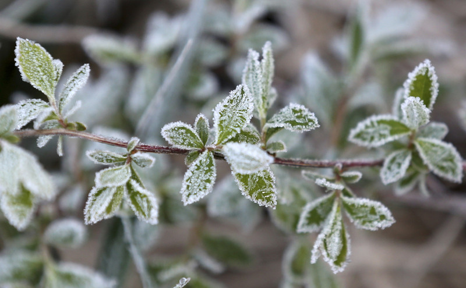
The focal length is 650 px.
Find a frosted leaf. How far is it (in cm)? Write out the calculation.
Location: (378, 131)
Edge pixels: (348, 136), (409, 127)
Span in pixels = √((409 − 348)² + (136 − 127)²) = 62 px
True span ≈ 1.8 cm
Depth = focal length × true span / span in pixels = 650 × 1.8 / 62 = 18.9 cm
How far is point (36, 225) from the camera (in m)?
0.244
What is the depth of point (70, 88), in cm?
16.1
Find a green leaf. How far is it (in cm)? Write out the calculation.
Location: (36, 67)
Edge pixels: (18, 37), (54, 102)
Span in pixels = √((54 − 18)² + (102 − 37)²) = 74 px
True span ≈ 1.8 cm
Depth = focal length × true span / span in pixels = 650 × 1.8 / 74 = 15.8 cm
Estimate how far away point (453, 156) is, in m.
0.179
